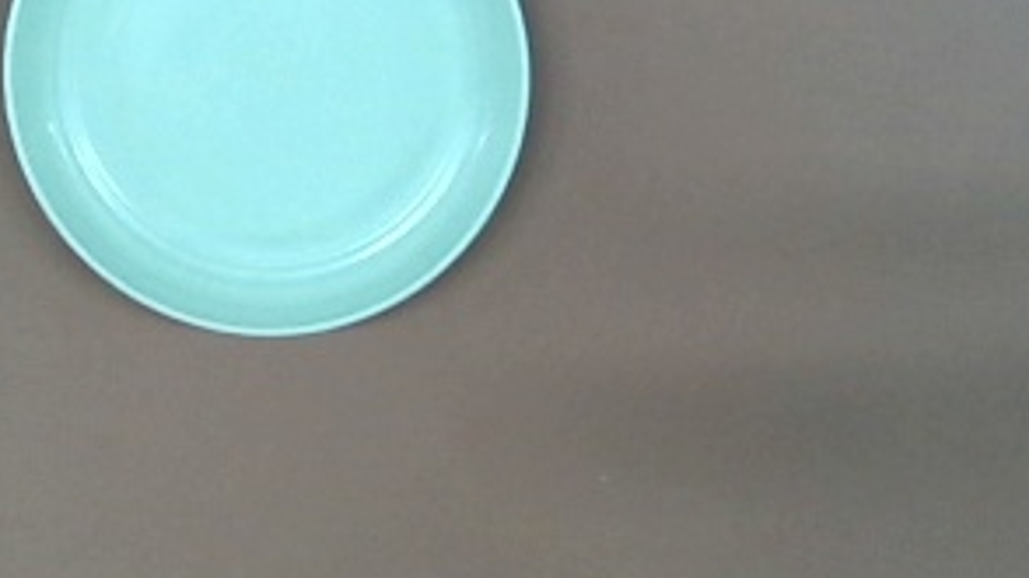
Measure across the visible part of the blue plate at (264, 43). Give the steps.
True size ~ 19.8 cm
Edge pixels: (5, 75), (526, 75)
Apparent size = 526 - 5 = 521 px
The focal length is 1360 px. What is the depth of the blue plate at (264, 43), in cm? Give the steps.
Distance from the camera = focal length * true size / apparent size = 1360 * 19.8 / 521 = 51.7 cm
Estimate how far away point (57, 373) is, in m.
0.56
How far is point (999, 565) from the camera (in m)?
0.57
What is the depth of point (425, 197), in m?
0.54
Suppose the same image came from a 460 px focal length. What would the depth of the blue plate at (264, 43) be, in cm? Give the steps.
Distance from the camera = focal length * true size / apparent size = 460 * 19.8 / 521 = 17.5 cm
